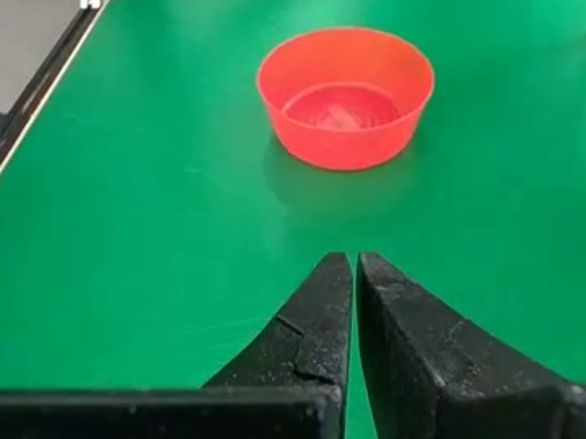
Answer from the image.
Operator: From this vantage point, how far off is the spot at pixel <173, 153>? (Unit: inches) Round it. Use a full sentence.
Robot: The depth at the spot at pixel <173, 153> is 15 inches.
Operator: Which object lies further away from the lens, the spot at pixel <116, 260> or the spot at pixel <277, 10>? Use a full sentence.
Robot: Of the two, the spot at pixel <116, 260> and the spot at pixel <277, 10>, the farther is the spot at pixel <277, 10>.
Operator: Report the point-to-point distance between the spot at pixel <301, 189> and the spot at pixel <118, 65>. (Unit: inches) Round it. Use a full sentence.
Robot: A straight line from the spot at pixel <301, 189> to the spot at pixel <118, 65> would be 9 inches long.
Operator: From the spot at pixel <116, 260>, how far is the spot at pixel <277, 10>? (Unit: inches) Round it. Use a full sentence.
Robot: The distance of the spot at pixel <116, 260> from the spot at pixel <277, 10> is about 12 inches.
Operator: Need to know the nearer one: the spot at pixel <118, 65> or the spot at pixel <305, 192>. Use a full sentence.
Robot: Comparing the spot at pixel <118, 65> with the spot at pixel <305, 192>, the nearer to the camera is the spot at pixel <305, 192>.
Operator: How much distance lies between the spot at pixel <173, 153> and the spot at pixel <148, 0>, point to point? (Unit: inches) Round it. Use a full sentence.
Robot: Measured point to point, the spot at pixel <173, 153> and the spot at pixel <148, 0> are 9 inches apart.
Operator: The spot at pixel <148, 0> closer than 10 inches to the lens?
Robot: no
